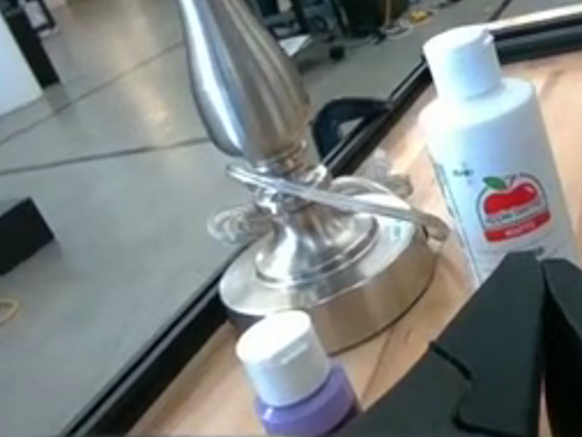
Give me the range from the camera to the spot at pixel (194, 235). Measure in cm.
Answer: 250.5 cm.
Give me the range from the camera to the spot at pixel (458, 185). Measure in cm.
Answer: 30.1 cm.
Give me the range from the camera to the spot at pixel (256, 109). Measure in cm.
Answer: 41.5 cm.
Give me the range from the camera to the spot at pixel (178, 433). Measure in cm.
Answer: 41.3 cm.
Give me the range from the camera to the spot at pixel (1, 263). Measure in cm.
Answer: 296.2 cm.
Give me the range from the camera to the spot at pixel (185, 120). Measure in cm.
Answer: 346.3 cm.
